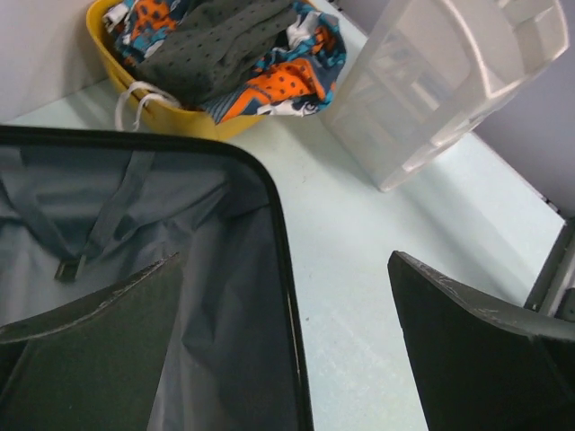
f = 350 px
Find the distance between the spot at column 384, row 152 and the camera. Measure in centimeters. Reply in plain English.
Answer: The spot at column 384, row 152 sits 52.6 cm from the camera.
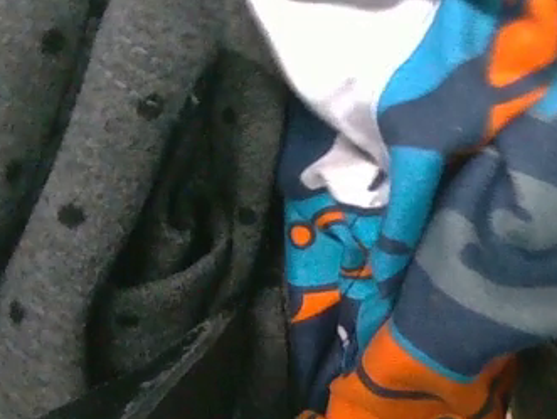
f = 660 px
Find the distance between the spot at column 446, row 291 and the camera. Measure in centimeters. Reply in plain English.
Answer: The spot at column 446, row 291 sits 9.2 cm from the camera.
